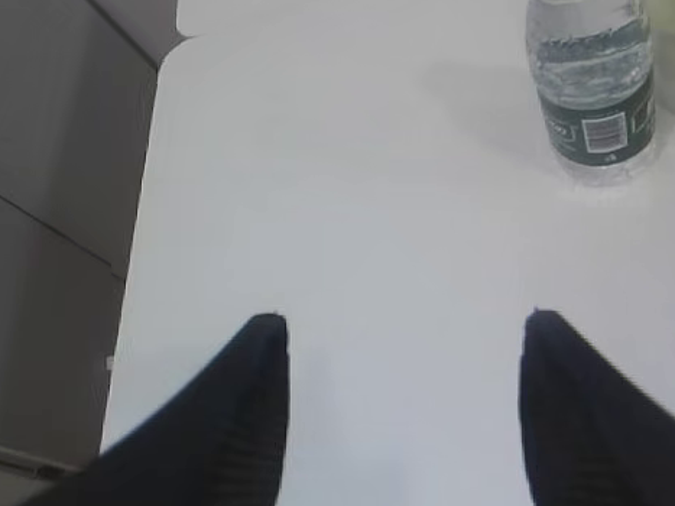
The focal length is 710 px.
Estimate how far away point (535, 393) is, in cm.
10.8
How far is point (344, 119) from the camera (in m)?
0.506
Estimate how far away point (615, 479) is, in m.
0.076
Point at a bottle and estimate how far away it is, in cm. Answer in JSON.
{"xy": [588, 41], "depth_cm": 32.0}
